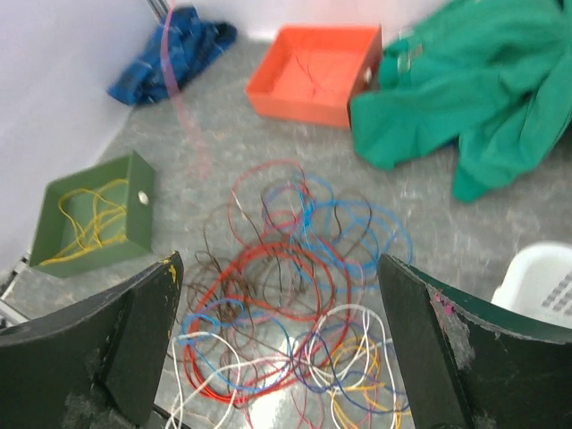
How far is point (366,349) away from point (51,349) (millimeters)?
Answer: 414 millimeters or so.
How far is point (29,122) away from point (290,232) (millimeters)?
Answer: 573 millimeters or so.
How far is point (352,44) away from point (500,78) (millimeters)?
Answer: 309 millimeters or so.
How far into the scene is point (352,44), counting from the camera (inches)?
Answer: Roughly 25.7 inches from the viewpoint.
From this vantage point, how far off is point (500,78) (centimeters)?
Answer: 41.9 centimeters, roughly.
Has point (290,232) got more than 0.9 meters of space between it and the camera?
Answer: no
